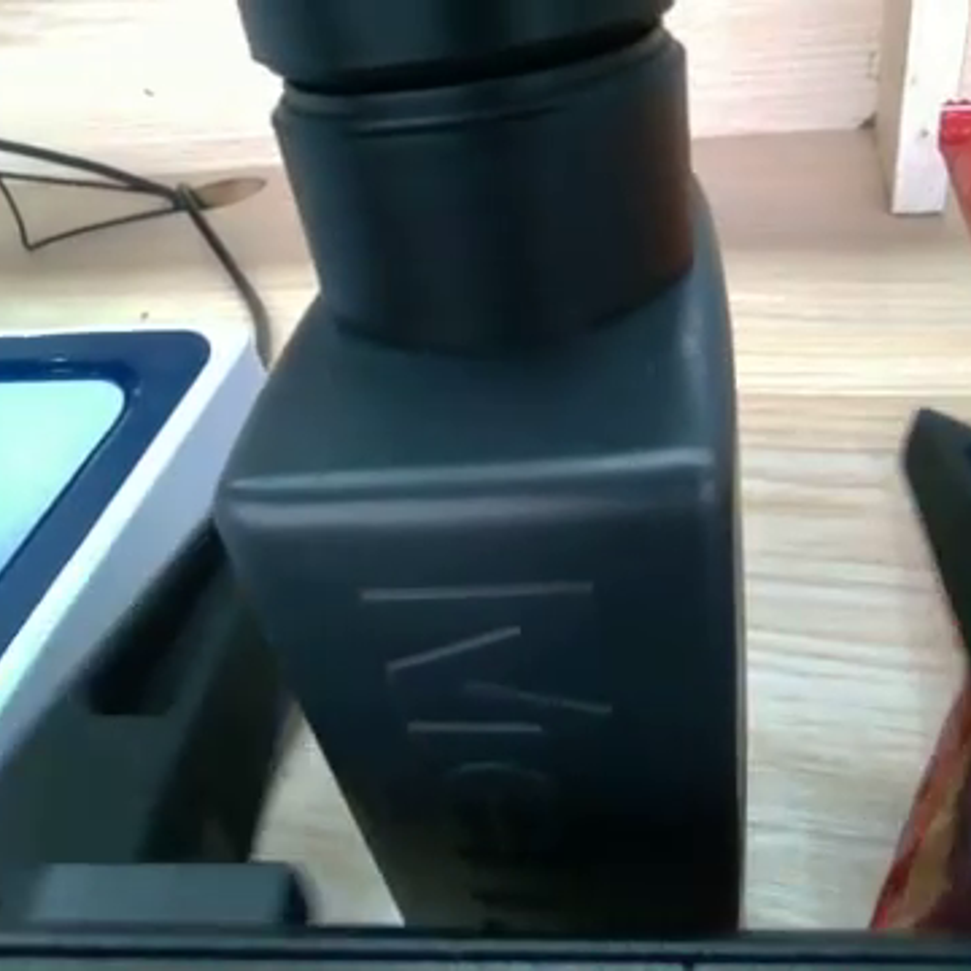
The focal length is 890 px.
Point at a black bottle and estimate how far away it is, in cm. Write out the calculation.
Pixel: (476, 503)
Edges: (230, 466), (734, 466)
Size in the image = 734 - 230 = 504 px
Physical size ~ 3.5 cm
Distance from the camera = focal length * physical size / size in the image = 890 * 3.5 / 504 = 6.2 cm
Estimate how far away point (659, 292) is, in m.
0.071
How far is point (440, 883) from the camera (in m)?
0.086
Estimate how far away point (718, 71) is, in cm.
39.2
